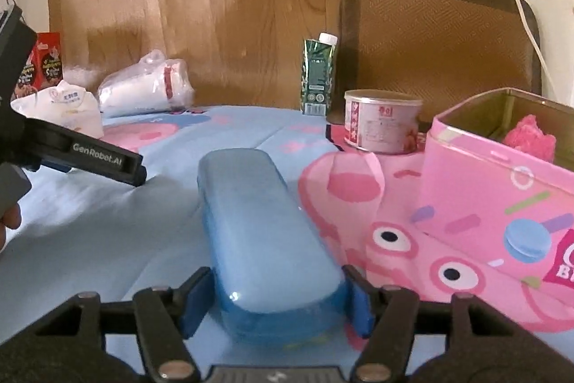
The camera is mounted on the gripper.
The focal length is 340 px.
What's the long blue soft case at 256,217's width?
4.4 cm
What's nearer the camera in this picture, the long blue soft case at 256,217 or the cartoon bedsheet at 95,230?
The long blue soft case
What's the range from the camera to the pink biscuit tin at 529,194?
13.6 cm
